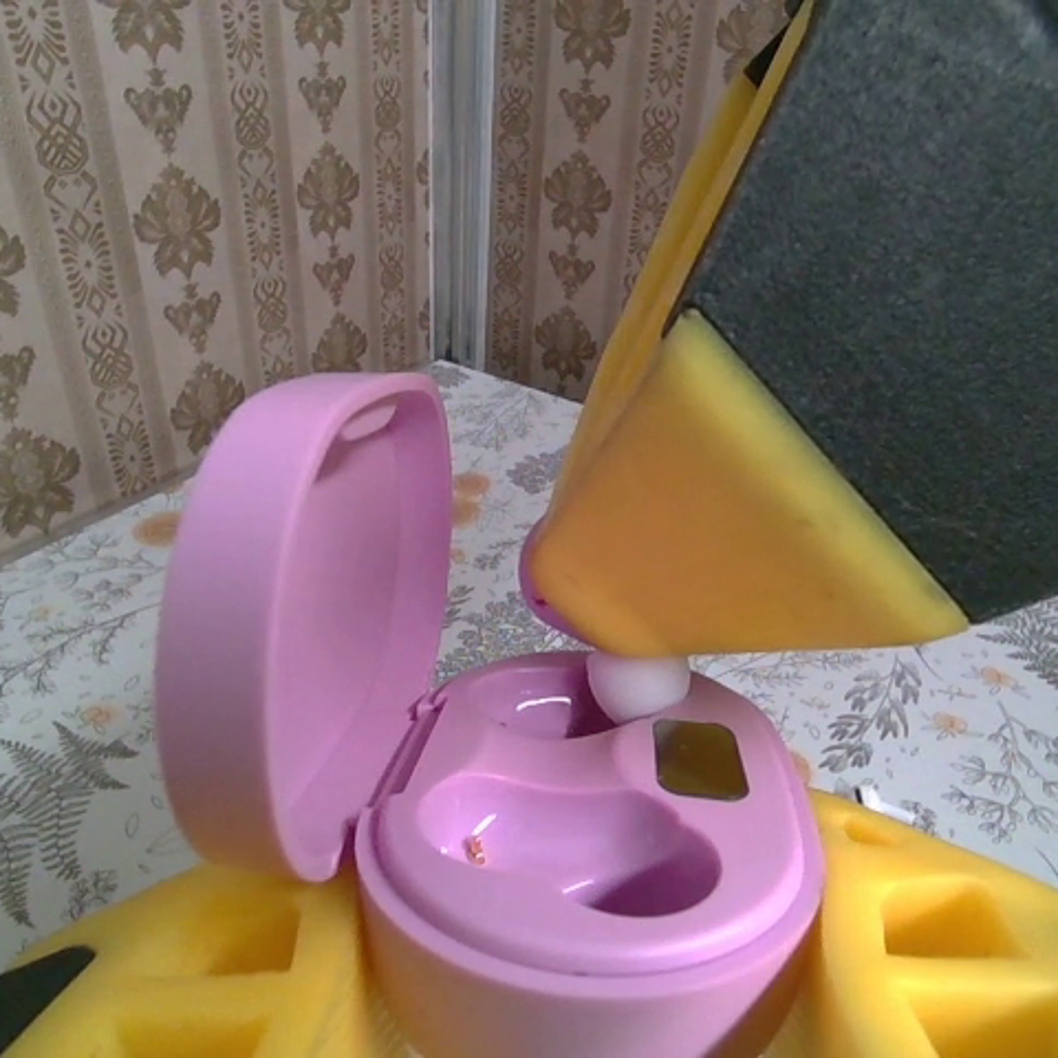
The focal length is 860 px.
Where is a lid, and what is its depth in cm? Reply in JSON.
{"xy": [314, 596], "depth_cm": 7.9}
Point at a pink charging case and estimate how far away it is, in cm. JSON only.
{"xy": [594, 935], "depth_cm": 5.7}
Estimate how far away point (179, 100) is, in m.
0.545
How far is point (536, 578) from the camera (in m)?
0.090
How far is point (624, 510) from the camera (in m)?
0.077
